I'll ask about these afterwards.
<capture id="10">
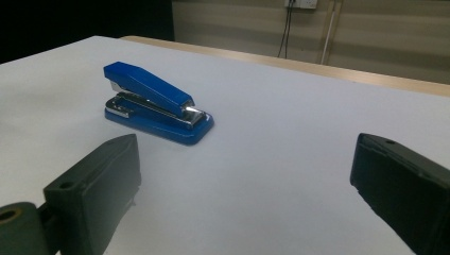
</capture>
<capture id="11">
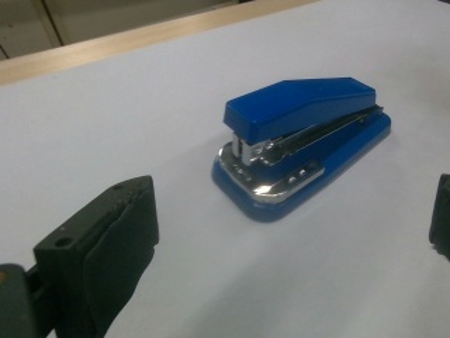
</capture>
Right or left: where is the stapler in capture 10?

left

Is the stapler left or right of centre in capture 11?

right

